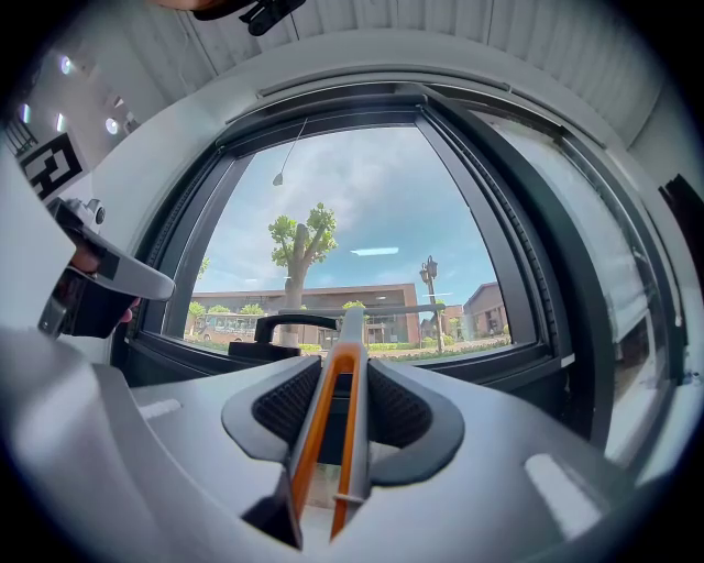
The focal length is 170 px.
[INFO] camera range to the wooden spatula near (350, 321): Not in view.
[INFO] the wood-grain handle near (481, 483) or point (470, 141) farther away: Not found.
